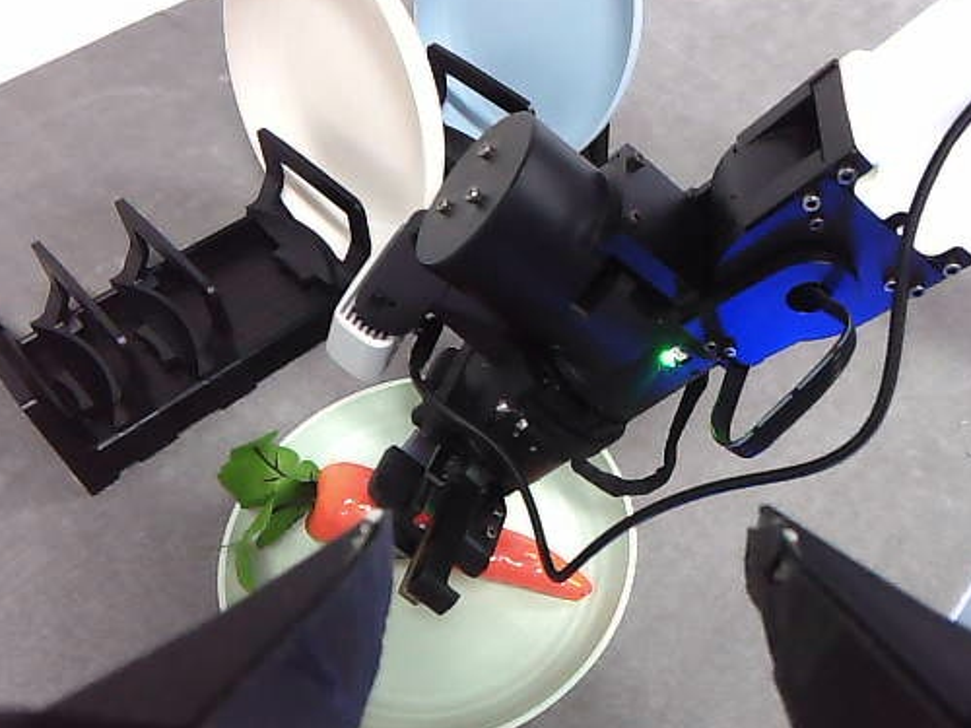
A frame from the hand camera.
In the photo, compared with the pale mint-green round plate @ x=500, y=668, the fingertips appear higher.
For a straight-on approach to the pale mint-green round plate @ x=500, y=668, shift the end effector 3.6 cm to the left and 20.9 cm down.
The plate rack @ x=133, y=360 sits 44.9 cm from the gripper's fingertips.
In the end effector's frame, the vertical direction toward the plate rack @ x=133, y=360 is down.
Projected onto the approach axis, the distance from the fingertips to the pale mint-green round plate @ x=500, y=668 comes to 23.2 cm.
